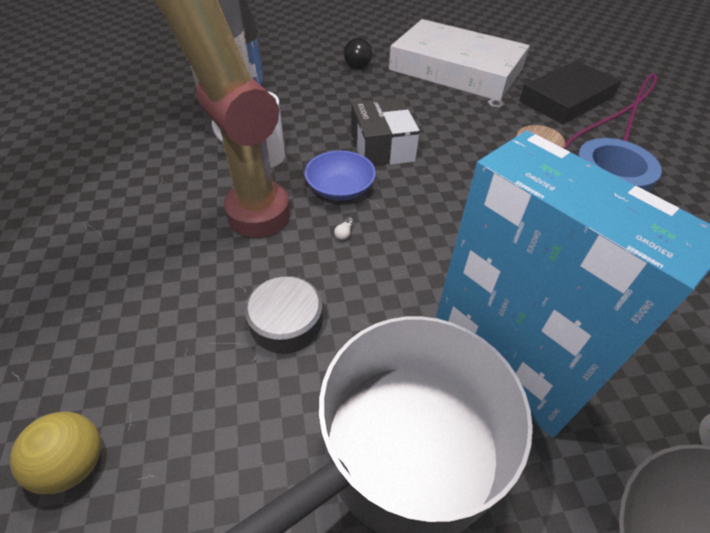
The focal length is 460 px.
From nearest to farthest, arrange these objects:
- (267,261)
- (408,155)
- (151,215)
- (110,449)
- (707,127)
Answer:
(110,449)
(267,261)
(151,215)
(408,155)
(707,127)

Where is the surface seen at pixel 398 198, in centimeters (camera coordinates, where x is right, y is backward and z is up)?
(6.3, -67.7, 10.0)

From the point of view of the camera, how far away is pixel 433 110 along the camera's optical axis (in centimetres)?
83.4

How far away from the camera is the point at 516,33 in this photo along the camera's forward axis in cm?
105.3

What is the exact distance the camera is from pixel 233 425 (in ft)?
1.488

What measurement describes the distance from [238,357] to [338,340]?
0.366ft

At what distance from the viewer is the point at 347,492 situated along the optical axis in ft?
1.199

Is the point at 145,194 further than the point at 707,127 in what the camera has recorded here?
No

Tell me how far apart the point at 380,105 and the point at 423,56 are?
0.720 feet

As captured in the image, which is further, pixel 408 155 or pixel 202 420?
pixel 408 155

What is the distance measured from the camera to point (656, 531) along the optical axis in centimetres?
39.5

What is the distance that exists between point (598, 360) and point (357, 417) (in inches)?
8.90

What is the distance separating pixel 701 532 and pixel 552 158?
1.143ft

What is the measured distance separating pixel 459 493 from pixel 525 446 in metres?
0.097

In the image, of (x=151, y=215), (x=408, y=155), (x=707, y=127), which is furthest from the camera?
(x=707, y=127)

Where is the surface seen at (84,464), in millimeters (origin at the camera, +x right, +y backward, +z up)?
(-230, -391, -168)

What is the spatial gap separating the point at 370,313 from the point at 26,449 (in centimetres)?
34.5

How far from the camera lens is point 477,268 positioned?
0.407 metres

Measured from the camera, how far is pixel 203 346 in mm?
511

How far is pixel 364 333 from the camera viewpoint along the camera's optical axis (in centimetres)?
41.5

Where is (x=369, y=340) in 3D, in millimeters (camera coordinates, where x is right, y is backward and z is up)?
(14, -430, -69)

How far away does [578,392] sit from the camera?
1.276 ft

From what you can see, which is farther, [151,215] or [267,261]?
[151,215]
